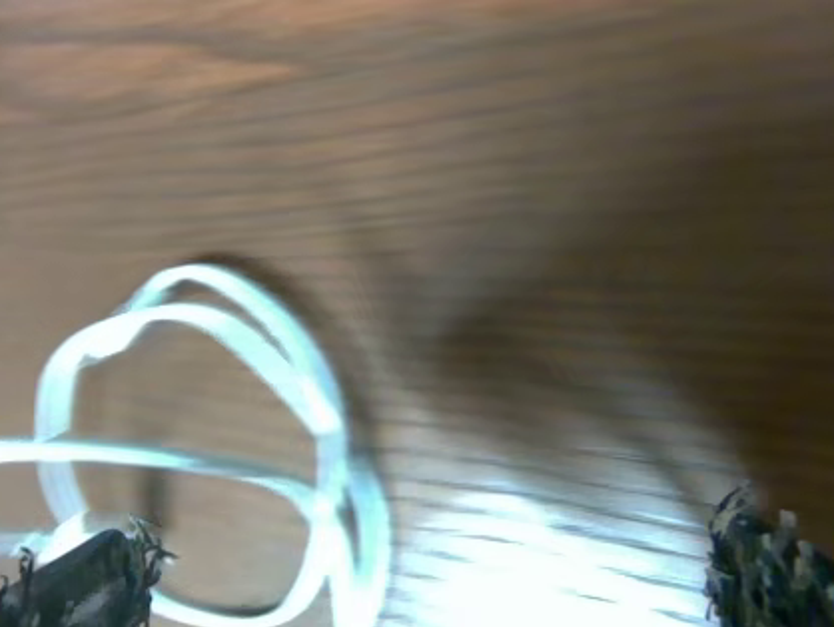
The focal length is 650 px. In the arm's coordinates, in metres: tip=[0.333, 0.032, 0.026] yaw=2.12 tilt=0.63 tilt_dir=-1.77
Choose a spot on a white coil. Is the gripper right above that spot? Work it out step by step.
White coil: pixel (264, 338)
Going straight down, the gripper lands at: (500, 530)
Gap right in the picture ≈ -0.059 m
Gap up in the picture ≈ 0.037 m
Picture right, in the arm's axes = (cos(yaw), sin(yaw)) = (cos(2.12), sin(2.12)) = (-0.522, 0.853)
Picture up, in the arm's axes = (-sin(yaw), cos(yaw)) = (-0.853, -0.522)
Move = gap right × picture right + gap up × picture up = -0.059 × (-0.522, 0.853) + 0.037 × (-0.853, -0.522) = (-0.001, -0.070) m
Target = tip + move = (0.333, 0.032) + (-0.001, -0.070) = (0.332, -0.038) m
Length of the move = √((-0.001)² + (-0.070)²) = 0.070 m
Lined up (within 0.02 m)? 0.070 ≥ 0.02, so no
